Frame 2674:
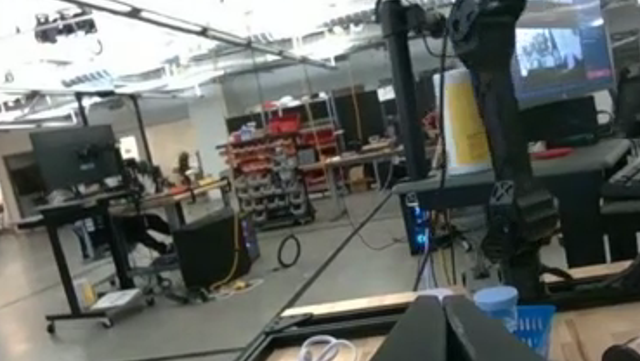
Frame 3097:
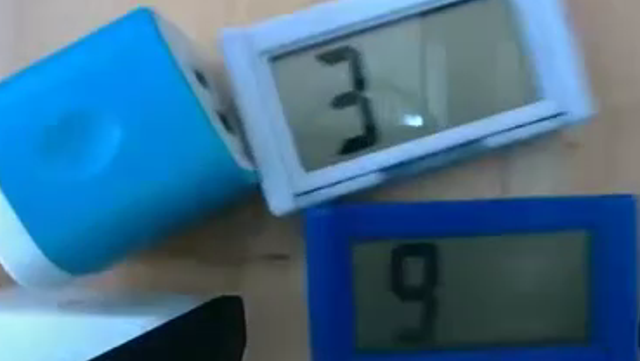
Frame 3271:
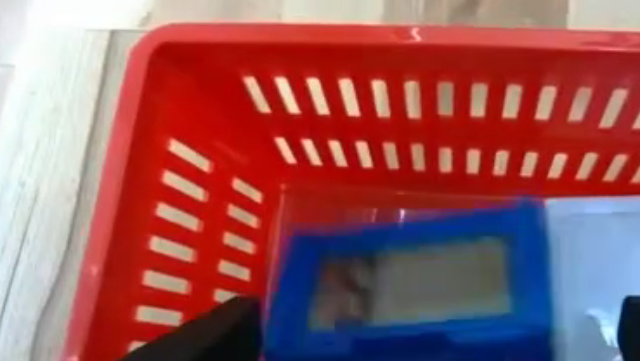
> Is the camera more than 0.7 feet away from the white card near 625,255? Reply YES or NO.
NO
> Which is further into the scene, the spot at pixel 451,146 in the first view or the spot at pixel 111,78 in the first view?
the spot at pixel 111,78 in the first view
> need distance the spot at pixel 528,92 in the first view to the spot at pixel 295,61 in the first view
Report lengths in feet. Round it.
Roughly 15 feet in a straight line.
